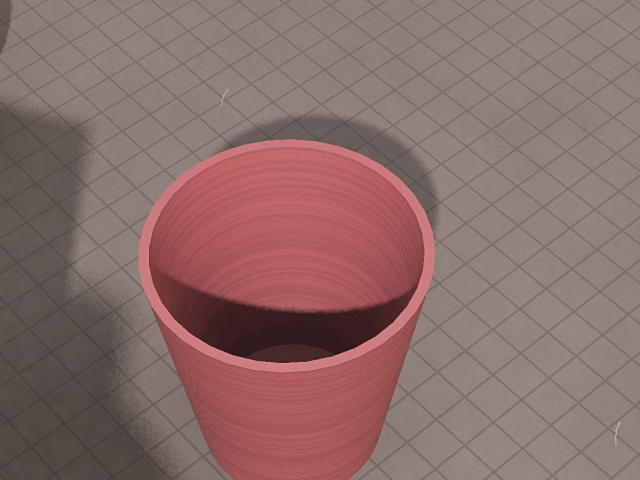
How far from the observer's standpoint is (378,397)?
1.503 ft

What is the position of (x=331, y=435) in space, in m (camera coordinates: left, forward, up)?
(-0.003, 0.460, -0.058)

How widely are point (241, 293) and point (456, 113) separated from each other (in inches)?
5.55

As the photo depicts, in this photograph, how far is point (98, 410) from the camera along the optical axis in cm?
51.6

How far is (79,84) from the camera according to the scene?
612 millimetres

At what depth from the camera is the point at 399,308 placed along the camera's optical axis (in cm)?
47.5

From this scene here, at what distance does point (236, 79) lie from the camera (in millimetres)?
613

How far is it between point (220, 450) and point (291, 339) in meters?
0.057

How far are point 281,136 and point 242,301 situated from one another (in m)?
0.106

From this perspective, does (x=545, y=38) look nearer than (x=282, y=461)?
No

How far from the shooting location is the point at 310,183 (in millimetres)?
478

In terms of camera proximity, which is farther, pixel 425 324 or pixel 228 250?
pixel 425 324

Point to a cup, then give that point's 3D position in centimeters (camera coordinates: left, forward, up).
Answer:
[288,295], at (1.0, 51.2, -1.8)

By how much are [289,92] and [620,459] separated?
0.200 metres

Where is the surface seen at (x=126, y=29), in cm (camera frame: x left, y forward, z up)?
(7.9, 63.1, 8.6)

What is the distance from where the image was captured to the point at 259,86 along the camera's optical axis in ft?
2.004

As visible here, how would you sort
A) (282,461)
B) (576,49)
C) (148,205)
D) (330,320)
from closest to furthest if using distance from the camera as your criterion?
(282,461), (330,320), (148,205), (576,49)

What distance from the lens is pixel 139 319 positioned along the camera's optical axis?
540 mm
